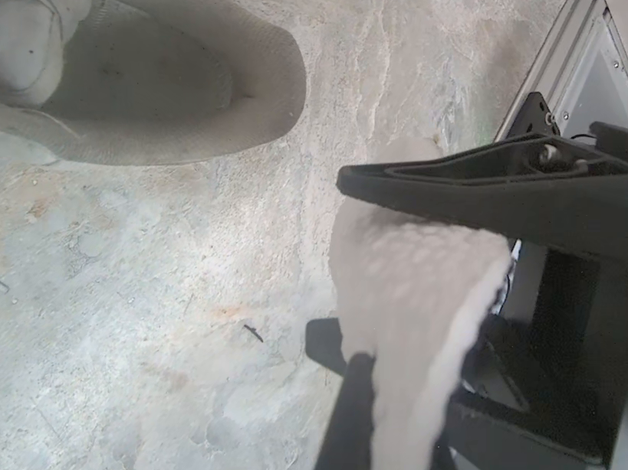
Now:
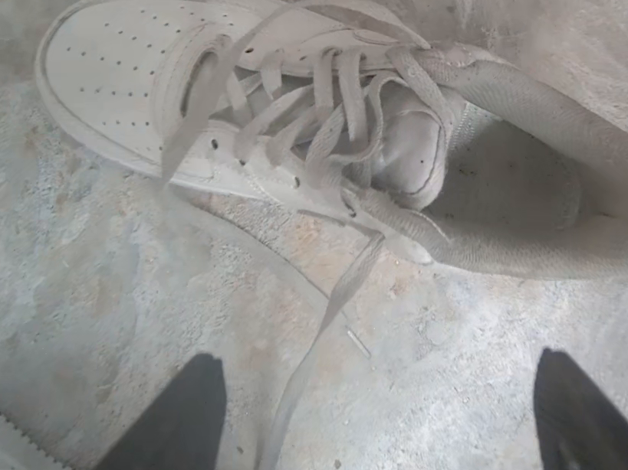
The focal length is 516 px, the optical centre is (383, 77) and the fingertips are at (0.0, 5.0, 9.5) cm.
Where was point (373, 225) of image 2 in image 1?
out of view
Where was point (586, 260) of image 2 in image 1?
[230, 137]
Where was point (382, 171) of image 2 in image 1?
out of view
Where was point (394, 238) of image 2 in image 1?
[2, 141]
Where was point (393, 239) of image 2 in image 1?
[1, 142]
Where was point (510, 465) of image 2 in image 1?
[181, 343]
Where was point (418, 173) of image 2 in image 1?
[28, 65]
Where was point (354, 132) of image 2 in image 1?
out of view
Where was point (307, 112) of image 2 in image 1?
out of view
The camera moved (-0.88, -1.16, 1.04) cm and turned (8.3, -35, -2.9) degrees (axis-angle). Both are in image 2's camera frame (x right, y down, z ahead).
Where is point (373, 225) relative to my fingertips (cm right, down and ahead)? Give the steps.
Same point in image 1: out of view, so can't triangulate
Depth by eye ≈ 17.5 cm
Right of the camera ≈ -0.3 cm
Down from the camera ≈ 4.7 cm
From the fingertips = (right, down, depth) − fingertips = (-0.3, 4.7, 17.5) − (0.0, 5.0, 9.5) = (-0.3, -0.3, 8.0) cm
Would the fingertips close on that exact spot? no
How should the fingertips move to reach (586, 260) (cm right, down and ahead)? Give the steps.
Same point in image 1: (230, 137)
Lens distortion: small, but non-square pixels can throw off triangulation
Depth by eye ≈ 20.1 cm
Right of the camera ≈ 8.0 cm
Down from the camera ≈ 6.7 cm
From the fingertips = (right, down, depth) − fingertips = (8.0, 6.7, 20.1) − (0.0, 5.0, 9.5) = (8.0, 1.7, 10.6) cm
Would the fingertips close on that exact spot? no
